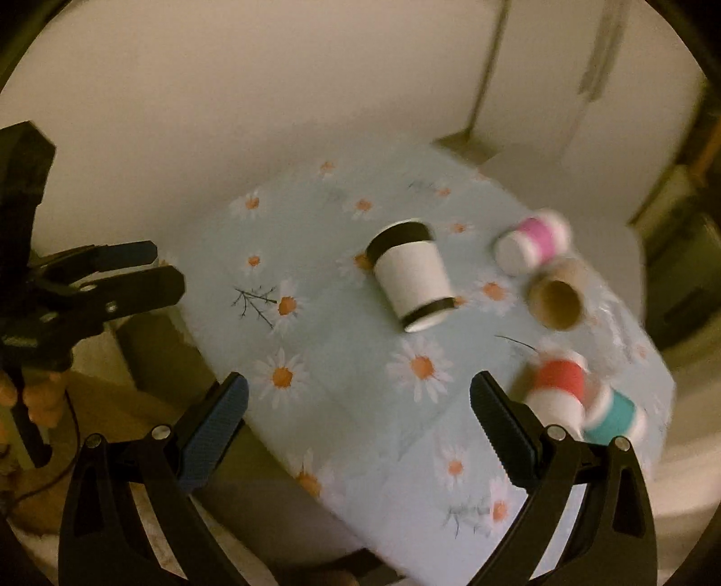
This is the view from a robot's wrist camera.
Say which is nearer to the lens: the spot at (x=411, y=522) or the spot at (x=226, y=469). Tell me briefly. The spot at (x=411, y=522), I think.
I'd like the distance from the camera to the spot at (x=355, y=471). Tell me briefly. 191 mm.
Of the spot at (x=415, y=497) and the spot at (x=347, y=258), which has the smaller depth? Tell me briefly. Going with the spot at (x=415, y=497).
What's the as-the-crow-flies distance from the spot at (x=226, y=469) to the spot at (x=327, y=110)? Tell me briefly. Around 962 mm.
